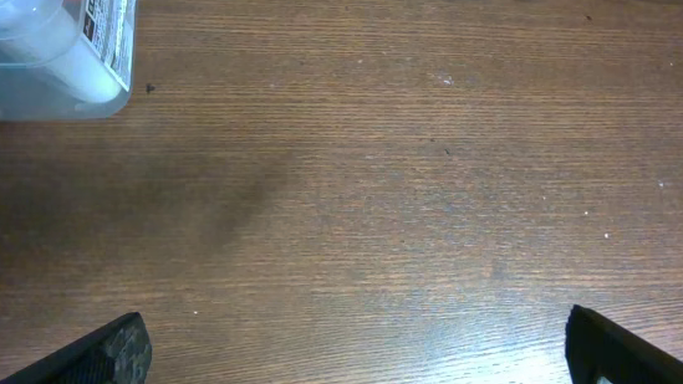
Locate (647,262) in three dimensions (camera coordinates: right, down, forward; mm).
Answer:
(188, 44, 247)

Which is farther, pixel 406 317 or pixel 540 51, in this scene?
pixel 540 51

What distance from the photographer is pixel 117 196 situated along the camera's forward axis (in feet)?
0.704

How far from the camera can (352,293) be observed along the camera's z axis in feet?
0.724

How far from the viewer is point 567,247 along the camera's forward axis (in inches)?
9.51

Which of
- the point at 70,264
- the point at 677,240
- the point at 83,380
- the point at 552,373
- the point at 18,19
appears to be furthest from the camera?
the point at 677,240

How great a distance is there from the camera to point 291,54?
0.243 metres

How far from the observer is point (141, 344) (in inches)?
3.41

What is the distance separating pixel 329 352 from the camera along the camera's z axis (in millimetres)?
213

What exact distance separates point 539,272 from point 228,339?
179mm

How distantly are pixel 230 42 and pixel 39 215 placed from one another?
14.0 centimetres

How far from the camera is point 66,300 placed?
20.2cm

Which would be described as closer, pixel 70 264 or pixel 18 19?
pixel 18 19

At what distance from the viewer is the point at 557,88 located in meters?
0.262

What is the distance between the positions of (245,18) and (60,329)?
198mm

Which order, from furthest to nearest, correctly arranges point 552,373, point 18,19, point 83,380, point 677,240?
1. point 677,240
2. point 552,373
3. point 18,19
4. point 83,380

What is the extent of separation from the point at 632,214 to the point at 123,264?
0.300m

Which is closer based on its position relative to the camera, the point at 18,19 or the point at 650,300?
the point at 18,19

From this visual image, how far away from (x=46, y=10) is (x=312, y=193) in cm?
14.0

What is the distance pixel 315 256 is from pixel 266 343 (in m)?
0.051

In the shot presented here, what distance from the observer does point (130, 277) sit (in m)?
0.208

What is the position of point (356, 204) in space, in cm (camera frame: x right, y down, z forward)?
(0.9, 0.7, 23.0)

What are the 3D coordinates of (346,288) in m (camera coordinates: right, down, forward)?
(0.003, 0.053, 0.221)
